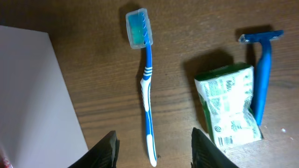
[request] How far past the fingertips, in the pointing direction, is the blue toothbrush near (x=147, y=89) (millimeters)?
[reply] 80
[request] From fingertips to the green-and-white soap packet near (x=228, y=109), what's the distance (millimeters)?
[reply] 106
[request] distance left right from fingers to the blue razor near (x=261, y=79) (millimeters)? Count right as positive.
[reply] 126
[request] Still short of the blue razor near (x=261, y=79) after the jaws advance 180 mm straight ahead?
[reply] No.
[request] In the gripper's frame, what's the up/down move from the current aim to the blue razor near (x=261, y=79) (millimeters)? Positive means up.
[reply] 6
